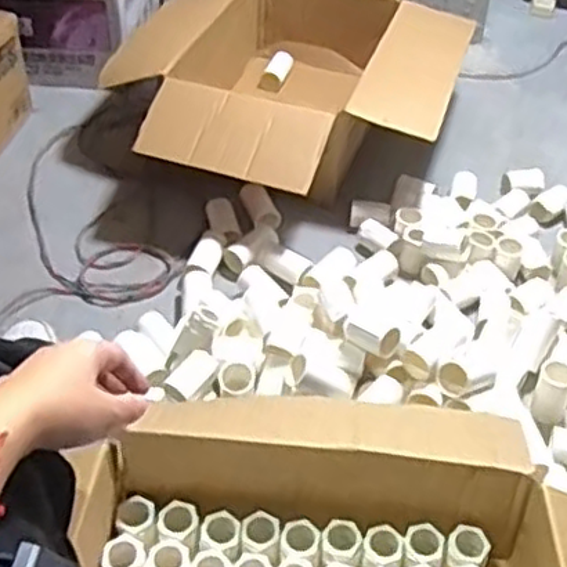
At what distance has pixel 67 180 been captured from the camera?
1204 millimetres

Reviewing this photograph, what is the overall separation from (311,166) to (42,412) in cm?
64.6

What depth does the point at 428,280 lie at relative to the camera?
1.048m

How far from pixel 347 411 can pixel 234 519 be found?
0.466ft

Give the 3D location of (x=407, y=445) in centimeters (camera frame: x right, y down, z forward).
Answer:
(10.9, 14.2, 74.8)

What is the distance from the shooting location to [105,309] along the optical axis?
3.321 ft

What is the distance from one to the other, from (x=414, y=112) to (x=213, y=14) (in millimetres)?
367

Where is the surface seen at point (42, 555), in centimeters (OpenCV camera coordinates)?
(-10.3, 11.6, 37.3)

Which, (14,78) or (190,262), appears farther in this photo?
(14,78)

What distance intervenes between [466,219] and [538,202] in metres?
0.122

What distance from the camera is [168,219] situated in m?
1.134

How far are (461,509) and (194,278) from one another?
0.434 meters

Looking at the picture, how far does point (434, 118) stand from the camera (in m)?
1.057

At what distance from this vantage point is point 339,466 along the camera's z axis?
766 millimetres

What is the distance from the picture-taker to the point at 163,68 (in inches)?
43.68

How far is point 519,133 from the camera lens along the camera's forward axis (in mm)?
1274

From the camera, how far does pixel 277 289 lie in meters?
0.990

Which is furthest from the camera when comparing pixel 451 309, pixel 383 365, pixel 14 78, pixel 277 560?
pixel 14 78

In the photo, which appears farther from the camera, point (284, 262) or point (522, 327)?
point (284, 262)

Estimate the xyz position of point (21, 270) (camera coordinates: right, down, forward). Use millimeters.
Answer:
(-327, -17, 1051)

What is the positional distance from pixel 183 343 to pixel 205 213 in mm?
254

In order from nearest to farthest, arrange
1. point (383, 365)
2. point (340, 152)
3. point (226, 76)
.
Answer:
1. point (383, 365)
2. point (340, 152)
3. point (226, 76)

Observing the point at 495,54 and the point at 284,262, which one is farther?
the point at 495,54
